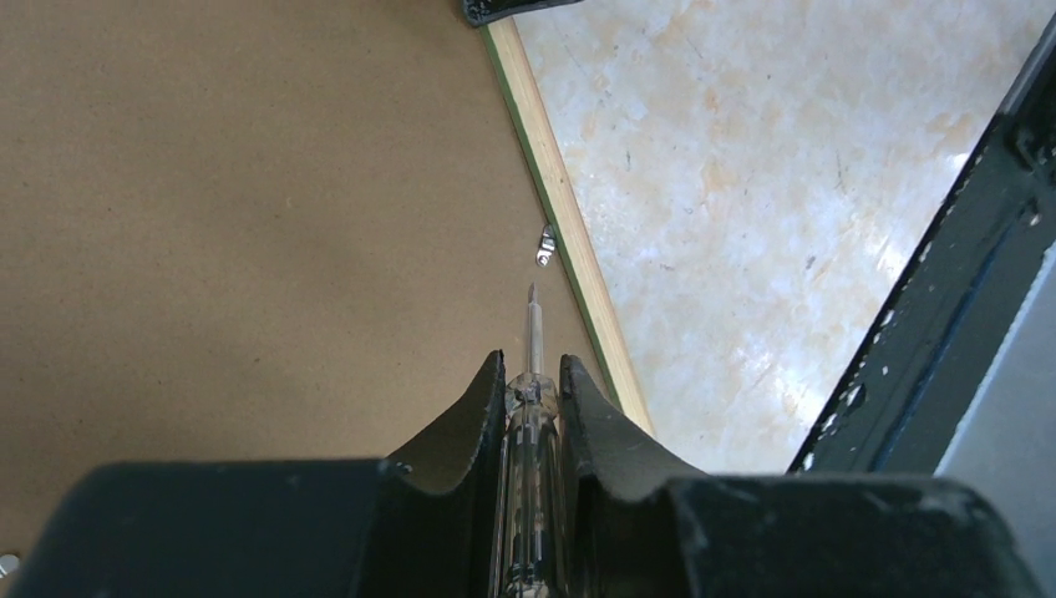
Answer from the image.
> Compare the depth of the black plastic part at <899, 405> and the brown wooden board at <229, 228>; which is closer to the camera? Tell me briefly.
The brown wooden board.
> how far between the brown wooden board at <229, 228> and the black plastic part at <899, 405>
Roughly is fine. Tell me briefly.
About 18 in apart.
